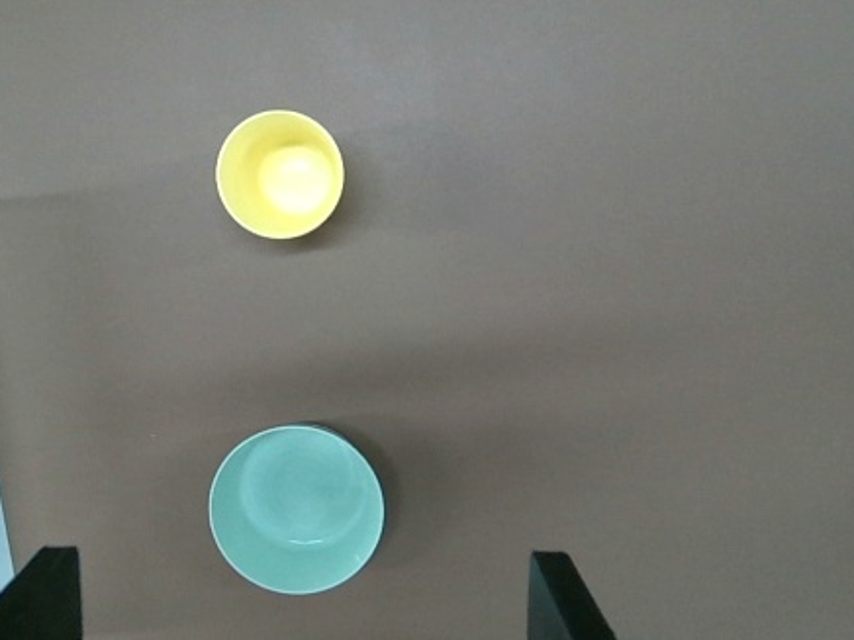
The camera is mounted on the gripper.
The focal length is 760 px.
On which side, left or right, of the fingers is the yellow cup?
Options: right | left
left
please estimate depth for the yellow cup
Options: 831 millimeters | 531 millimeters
531 millimeters
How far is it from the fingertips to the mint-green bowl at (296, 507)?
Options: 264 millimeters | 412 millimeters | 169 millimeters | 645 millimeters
412 millimeters
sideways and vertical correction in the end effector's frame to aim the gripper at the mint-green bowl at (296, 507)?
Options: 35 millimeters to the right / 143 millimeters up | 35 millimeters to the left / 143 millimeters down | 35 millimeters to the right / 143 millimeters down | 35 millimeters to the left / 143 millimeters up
35 millimeters to the left / 143 millimeters down
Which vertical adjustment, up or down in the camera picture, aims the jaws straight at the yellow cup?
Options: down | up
up
